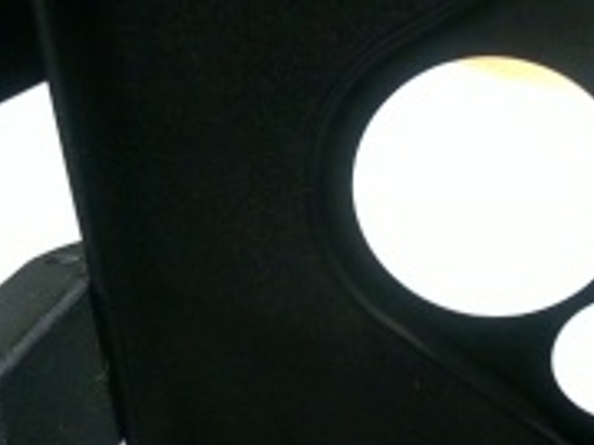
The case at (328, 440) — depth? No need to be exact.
around 7 centimeters
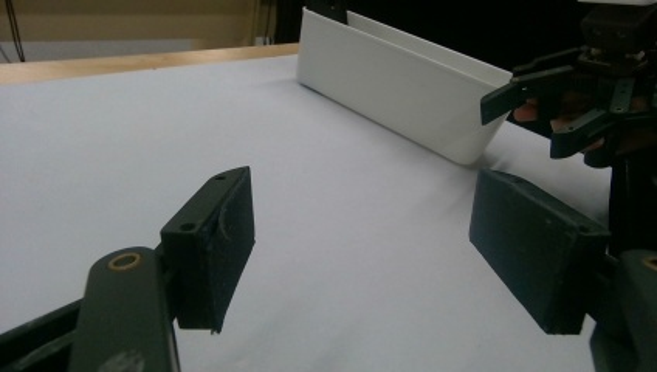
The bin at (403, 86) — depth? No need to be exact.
around 38 centimeters
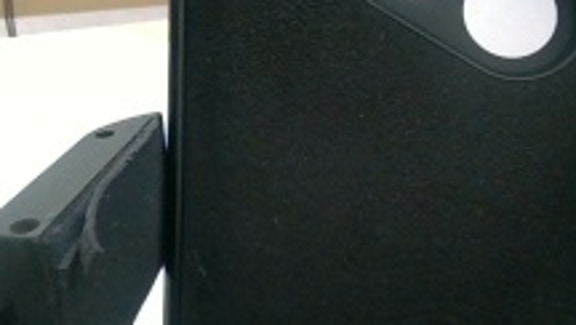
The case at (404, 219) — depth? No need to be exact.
around 9 centimeters
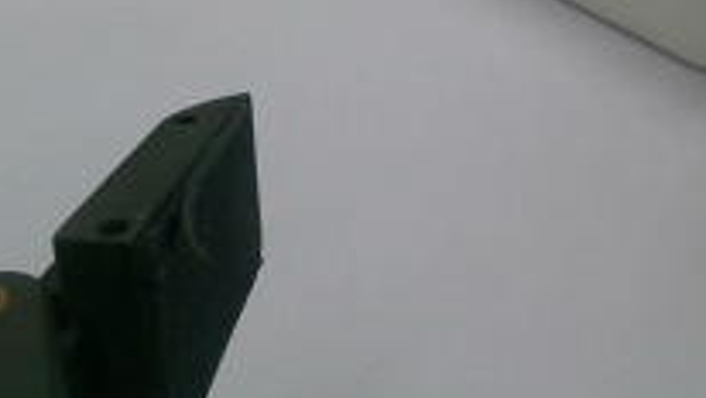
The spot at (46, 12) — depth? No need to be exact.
around 30 centimeters
